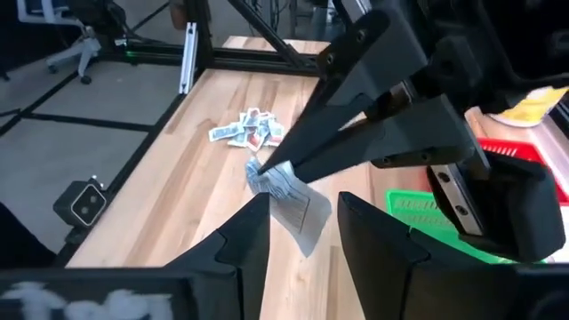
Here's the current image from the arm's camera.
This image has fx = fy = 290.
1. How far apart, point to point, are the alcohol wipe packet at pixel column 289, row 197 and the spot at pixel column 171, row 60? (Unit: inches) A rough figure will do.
27
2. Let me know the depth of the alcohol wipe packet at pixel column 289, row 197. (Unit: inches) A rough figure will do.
4
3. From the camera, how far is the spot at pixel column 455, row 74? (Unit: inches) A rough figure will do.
4
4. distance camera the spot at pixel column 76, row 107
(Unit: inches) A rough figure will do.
79
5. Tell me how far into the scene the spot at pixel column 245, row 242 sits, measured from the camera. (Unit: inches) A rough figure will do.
3
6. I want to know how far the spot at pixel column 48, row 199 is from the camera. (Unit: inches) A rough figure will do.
57
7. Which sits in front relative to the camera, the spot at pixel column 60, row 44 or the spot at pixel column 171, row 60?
spot at pixel column 171, row 60
